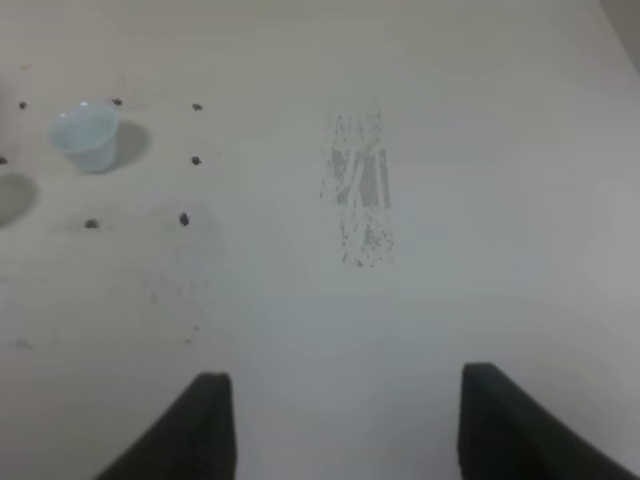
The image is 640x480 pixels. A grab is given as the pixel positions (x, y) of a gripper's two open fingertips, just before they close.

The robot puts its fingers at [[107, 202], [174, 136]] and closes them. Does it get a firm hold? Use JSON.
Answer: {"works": false, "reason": "misses"}

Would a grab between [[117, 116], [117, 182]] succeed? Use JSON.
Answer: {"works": true}

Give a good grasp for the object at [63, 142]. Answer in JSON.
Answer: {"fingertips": [[44, 167], [140, 135]]}

